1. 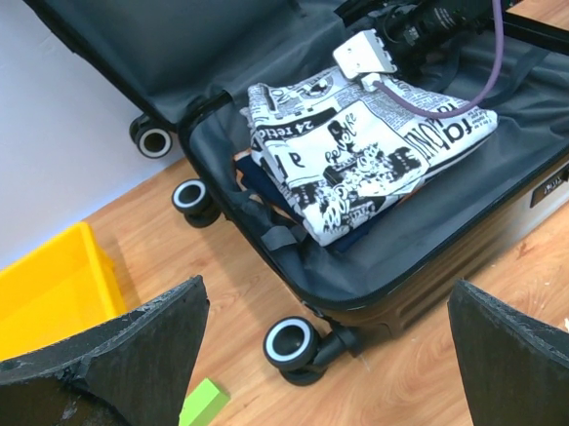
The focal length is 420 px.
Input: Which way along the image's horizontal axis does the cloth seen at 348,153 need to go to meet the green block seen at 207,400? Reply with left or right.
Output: left
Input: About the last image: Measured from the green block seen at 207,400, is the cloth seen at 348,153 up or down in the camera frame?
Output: up
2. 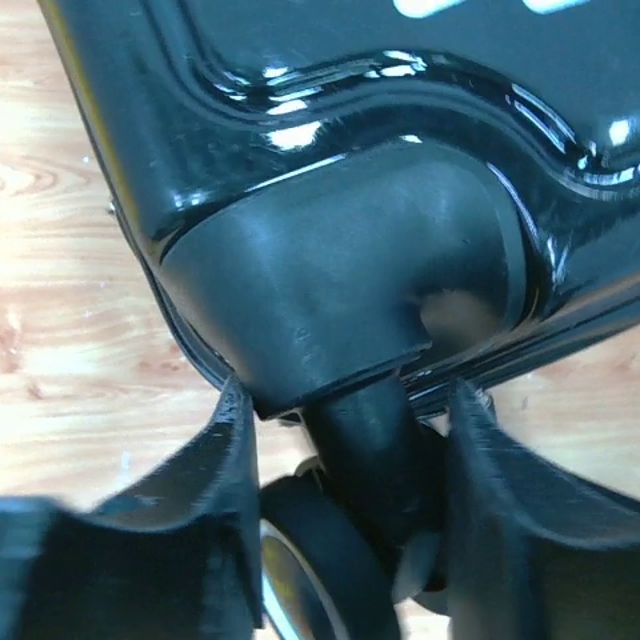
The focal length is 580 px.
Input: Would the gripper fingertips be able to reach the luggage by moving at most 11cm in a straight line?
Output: yes
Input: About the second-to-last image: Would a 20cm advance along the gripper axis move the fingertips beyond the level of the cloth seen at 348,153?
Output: no
